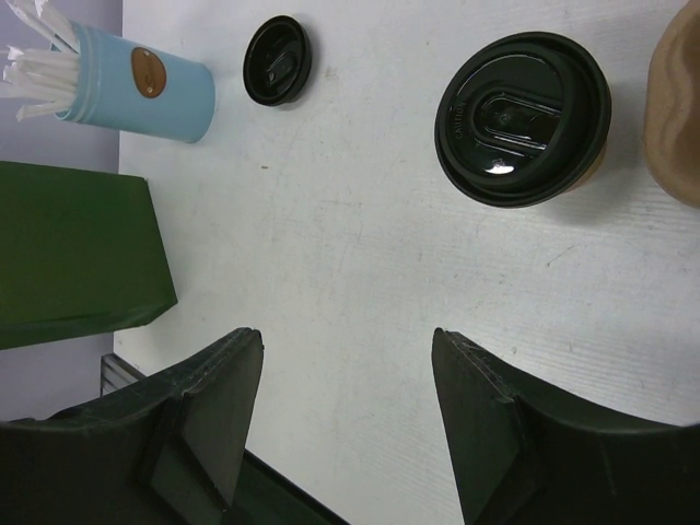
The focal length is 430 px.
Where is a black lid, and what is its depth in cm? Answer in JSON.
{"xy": [278, 55], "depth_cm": 46.0}
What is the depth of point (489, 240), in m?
0.327
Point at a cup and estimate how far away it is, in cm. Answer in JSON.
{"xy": [137, 88], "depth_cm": 47.4}
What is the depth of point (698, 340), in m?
0.248
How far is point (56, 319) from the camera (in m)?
0.507
